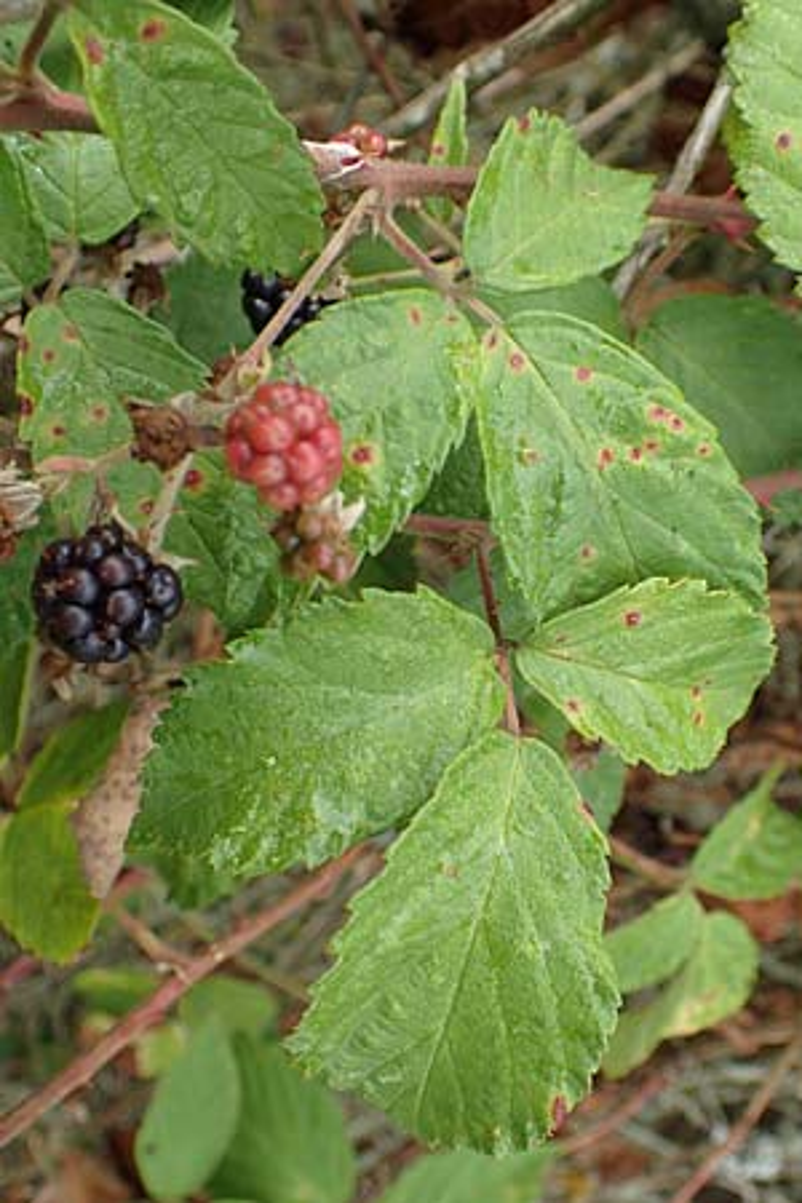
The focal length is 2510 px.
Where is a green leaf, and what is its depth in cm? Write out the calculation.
Pixel: (474, 958)
Edges: (426, 1140), (538, 744)
Size in pixels = √((538 - 426)² + (1140 - 744)²) = 412 px
Physical size ≈ 5.1 cm
Depth = focal length · physical size / size in pixels = 2510 · 5.1 / 412 = 31.1 cm
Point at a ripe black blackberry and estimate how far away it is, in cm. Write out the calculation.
Pixel: (102, 594)
Edges: (33, 586), (180, 608)
Size in pixels = √((180 - 33)² + (608 - 586)²) = 149 px
Physical size ≈ 1.7 cm
Depth = focal length · physical size / size in pixels = 2510 · 1.7 / 149 = 28.6 cm
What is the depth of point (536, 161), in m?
0.322
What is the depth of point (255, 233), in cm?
29.5
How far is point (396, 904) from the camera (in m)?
0.310
